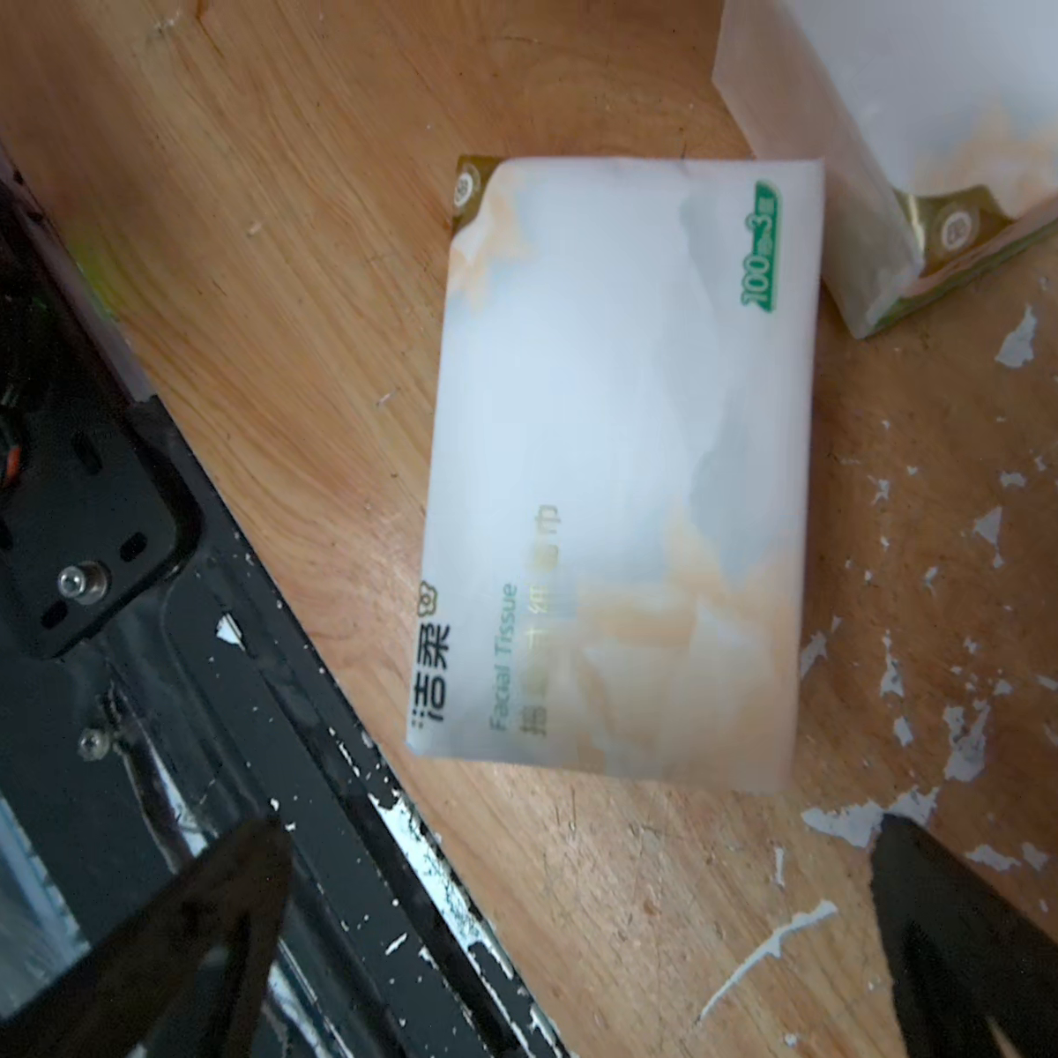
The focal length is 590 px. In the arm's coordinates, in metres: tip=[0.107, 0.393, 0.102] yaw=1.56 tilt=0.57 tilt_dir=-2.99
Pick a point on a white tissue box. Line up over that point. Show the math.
White tissue box: pixel (614, 538)
Where the gripper would land: (606, 782)
Offset right in the image ~ 0.001 m
Offset up in the image ~ 0.050 m
Image right, in the arm's axes = (cos(yaw), sin(yaw)) = (cos(1.56), sin(1.56)) = (0.011, 1.000)
Image up, in the arm's axes = (-sin(yaw), cos(yaw)) = (-1.000, 0.011)
Move = offset right * image right + offset up * image up = 0.001 * (0.011, 1.000) + 0.050 * (-1.000, 0.011) = (-0.050, 0.002) m
Goal = tip + move = (0.107, 0.393) + (-0.050, 0.002) = (0.057, 0.395) m
Length of the move = sqrt((-0.050)**2 + 0.002**2) = 0.050 m
Lined up before the move (within 0.02 m)? 0.050 >= 0.02, so no
